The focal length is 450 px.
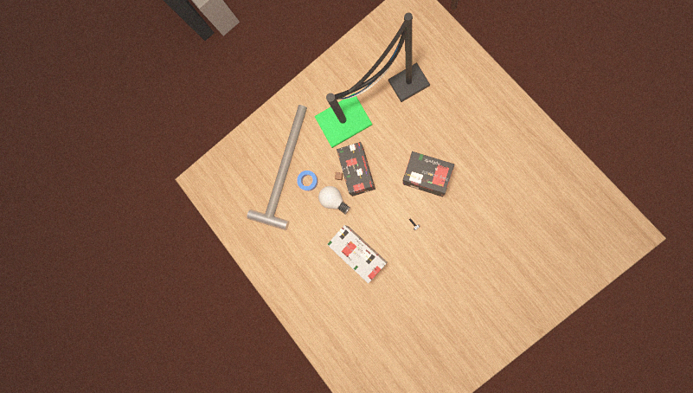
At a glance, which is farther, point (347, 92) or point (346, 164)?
point (346, 164)

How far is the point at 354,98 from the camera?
3.876 ft

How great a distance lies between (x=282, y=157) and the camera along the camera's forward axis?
1187 mm

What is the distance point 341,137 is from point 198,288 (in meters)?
1.29

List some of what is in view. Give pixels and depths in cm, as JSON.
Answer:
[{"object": "box", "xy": [427, 174], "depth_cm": 106.3}]

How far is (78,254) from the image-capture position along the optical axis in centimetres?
219.8

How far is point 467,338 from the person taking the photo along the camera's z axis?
109.5 cm

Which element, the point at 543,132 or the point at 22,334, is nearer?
the point at 543,132

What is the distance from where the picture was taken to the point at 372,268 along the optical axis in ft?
3.49

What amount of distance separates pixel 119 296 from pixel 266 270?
1.33 meters

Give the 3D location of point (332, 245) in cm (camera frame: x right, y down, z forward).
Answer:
(-3.4, 11.9, 108.4)

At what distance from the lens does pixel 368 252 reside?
3.510 feet

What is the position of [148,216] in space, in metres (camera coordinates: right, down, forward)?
(-0.965, 0.099, 2.166)

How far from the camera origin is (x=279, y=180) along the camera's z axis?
117.7cm

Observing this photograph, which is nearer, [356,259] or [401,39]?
[401,39]

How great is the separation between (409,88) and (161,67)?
1582mm

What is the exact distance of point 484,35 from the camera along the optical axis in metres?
2.02

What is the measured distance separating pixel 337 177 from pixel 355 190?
0.08 m
